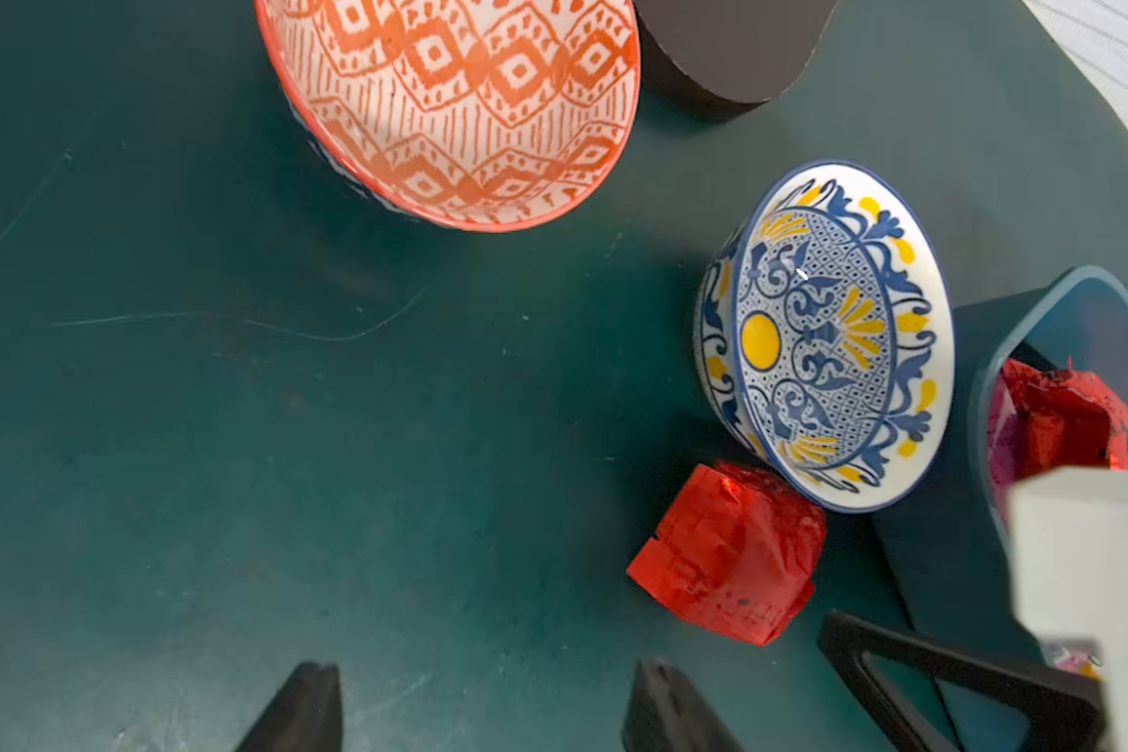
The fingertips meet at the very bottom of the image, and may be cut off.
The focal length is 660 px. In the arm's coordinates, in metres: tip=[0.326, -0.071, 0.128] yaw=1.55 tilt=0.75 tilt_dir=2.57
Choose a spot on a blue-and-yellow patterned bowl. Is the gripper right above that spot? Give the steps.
Blue-and-yellow patterned bowl: pixel (822, 305)
Going straight down, the gripper lands at: (322, 572)
Error right in the image ≈ 0.200 m
Error up in the image ≈ 0.091 m
Image right, in the arm's axes = (cos(yaw), sin(yaw)) = (cos(1.55), sin(1.55)) = (0.021, 1.000)
Image up, in the arm's axes = (-sin(yaw), cos(yaw)) = (-1.000, 0.021)
Move = error right × image right + error up × image up = 0.200 × (0.021, 1.000) + 0.091 × (-1.000, 0.021) = (-0.087, 0.202) m
Target = tip + move = (0.326, -0.071) + (-0.087, 0.202) = (0.239, 0.131) m
Length of the move = √((-0.087)² + 0.202²) = 0.220 m
Lined up (within 0.02 m)? 0.220 ≥ 0.02, so no
